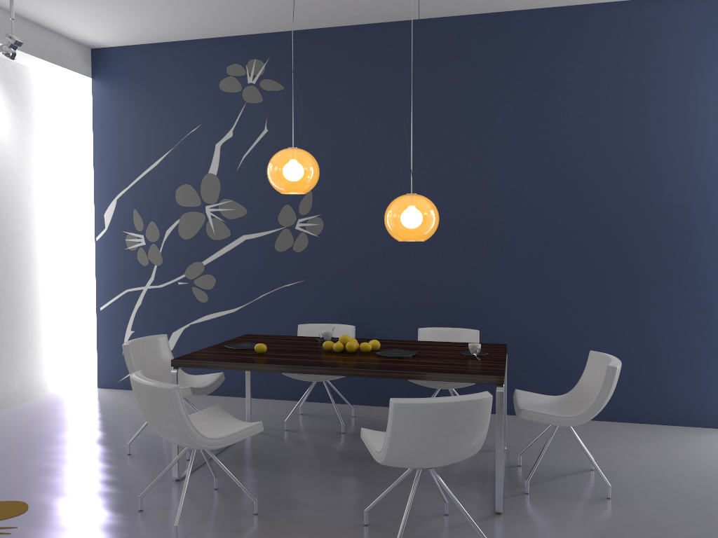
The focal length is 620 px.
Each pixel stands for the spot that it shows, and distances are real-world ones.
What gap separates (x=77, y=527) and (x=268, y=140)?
3.74 metres

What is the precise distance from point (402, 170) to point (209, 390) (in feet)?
8.36

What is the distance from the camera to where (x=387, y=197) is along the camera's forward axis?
5652 mm

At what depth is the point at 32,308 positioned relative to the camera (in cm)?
601

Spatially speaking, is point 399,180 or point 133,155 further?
point 133,155

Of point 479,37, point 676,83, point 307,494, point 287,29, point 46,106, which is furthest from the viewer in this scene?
point 46,106

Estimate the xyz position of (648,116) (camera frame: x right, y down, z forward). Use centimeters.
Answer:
(237, -125, 509)

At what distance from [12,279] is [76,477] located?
2559 millimetres

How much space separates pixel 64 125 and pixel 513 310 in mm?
4859

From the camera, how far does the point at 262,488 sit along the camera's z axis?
384 centimetres

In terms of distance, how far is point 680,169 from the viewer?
5047 mm

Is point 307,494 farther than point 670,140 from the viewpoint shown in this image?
No

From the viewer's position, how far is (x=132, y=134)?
20.6ft

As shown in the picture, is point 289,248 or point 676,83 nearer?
point 676,83

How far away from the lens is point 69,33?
5.88 meters

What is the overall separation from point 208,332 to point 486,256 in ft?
9.19

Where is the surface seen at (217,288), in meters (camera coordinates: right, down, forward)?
(-1.40, 0.20, 6.11)

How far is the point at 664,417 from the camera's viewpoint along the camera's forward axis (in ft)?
16.9

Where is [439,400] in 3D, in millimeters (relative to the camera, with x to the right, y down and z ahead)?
(369, 599, 2834)

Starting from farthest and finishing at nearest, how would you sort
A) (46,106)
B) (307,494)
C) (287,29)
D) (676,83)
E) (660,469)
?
1. (46,106)
2. (287,29)
3. (676,83)
4. (660,469)
5. (307,494)

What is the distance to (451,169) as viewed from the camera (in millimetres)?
5499

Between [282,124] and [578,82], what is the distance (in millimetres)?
2659

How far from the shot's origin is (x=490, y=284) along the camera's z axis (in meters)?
5.46
